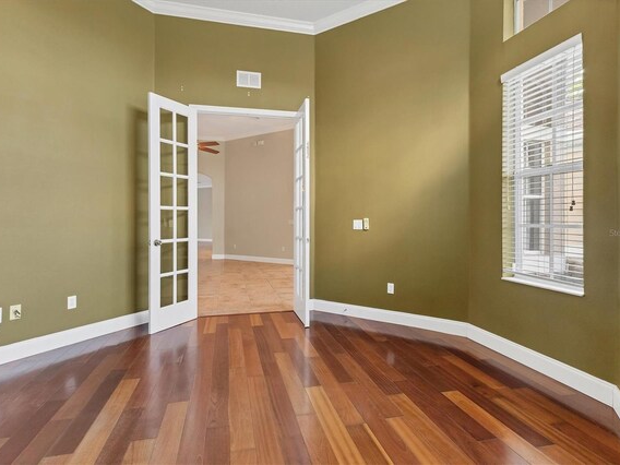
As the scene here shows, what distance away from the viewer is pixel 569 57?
260 cm

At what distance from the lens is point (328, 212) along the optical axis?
444 cm

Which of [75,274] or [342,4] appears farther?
[342,4]

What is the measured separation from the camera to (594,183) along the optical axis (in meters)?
2.38

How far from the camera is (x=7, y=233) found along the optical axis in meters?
2.80

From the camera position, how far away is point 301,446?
71.4 inches

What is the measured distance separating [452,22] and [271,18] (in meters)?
2.04

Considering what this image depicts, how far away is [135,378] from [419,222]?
2.97 metres

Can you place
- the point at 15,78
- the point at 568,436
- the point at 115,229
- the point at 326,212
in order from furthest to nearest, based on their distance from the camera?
the point at 326,212 > the point at 115,229 > the point at 15,78 > the point at 568,436

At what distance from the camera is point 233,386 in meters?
2.45

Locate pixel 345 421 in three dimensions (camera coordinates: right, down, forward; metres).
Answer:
(0.20, 1.08, 2.04)

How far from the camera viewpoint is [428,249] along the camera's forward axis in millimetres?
3776

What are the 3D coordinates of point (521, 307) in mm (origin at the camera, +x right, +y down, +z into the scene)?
(1724, 612, 2974)

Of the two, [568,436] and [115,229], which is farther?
[115,229]

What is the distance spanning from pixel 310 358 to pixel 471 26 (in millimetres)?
3426

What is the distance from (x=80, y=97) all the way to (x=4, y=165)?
0.95 meters

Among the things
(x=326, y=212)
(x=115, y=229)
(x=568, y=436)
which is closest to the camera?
(x=568, y=436)

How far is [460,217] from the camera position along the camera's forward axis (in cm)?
359

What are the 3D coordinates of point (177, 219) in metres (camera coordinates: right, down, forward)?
(-1.50, -0.14, 3.98)

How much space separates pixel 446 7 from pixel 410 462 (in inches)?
155

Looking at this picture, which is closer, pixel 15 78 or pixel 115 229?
pixel 15 78

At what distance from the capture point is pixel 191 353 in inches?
120

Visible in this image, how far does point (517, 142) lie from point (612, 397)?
1972mm
